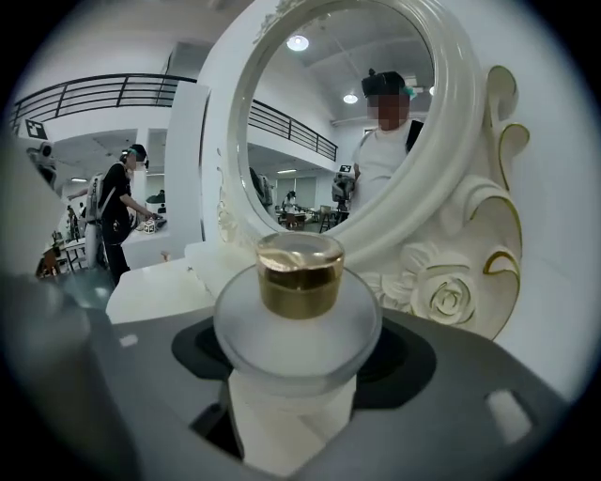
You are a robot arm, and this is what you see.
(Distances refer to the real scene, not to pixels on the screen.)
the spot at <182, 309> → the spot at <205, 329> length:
17.4 inches
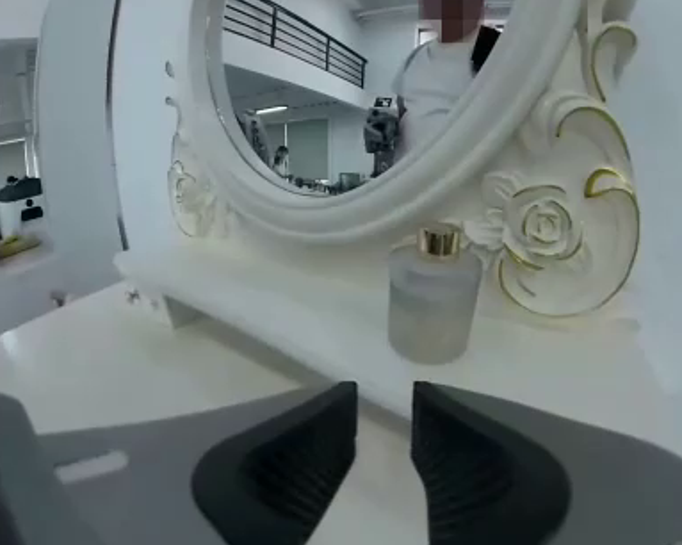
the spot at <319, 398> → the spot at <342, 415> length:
0.4 inches
